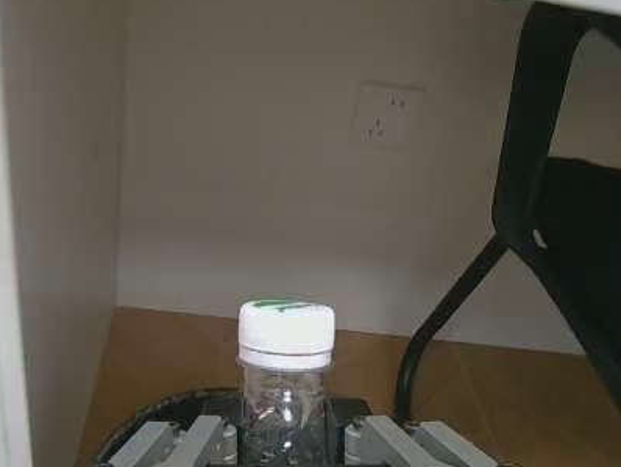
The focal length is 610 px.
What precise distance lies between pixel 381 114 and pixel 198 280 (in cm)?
36.3

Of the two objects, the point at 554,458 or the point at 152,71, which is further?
the point at 554,458

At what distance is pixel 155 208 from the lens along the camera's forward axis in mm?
862

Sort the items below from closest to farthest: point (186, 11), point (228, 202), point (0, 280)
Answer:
point (0, 280) → point (186, 11) → point (228, 202)

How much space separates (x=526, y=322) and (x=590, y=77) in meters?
0.398

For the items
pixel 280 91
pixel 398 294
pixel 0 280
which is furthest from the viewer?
pixel 398 294

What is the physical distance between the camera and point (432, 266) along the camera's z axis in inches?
37.47

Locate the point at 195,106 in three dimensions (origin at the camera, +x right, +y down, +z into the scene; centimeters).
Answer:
(-15.0, -16.4, 79.7)

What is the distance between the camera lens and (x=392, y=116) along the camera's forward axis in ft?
2.724

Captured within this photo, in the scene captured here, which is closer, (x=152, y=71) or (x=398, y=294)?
(x=152, y=71)

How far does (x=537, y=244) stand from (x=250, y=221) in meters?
0.406

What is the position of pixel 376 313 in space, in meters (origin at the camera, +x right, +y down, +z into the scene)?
(0.104, 0.128, 0.983)

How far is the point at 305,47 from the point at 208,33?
4.76 inches

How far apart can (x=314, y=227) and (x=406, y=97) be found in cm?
21.9

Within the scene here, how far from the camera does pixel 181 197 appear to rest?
2.811 feet

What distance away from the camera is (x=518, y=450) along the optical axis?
0.872 m

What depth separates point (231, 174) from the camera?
2.777 ft

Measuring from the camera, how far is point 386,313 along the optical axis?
984 mm

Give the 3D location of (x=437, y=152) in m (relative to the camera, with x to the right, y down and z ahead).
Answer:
(0.172, -0.110, 0.865)

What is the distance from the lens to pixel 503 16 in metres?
0.795

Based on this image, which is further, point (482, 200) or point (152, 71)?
point (482, 200)

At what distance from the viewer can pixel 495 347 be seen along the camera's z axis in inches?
40.97

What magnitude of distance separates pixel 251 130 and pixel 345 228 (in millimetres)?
202
